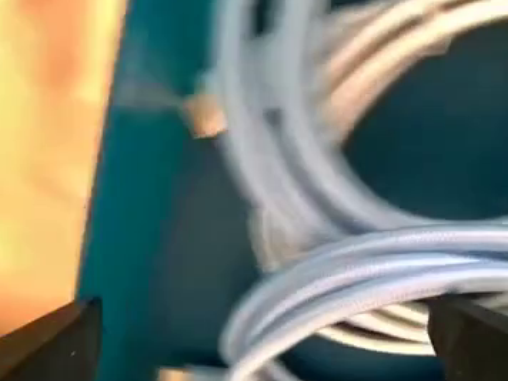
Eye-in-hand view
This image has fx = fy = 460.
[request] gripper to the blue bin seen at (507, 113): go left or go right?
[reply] Right.
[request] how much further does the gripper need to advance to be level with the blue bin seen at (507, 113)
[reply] 1.6in.
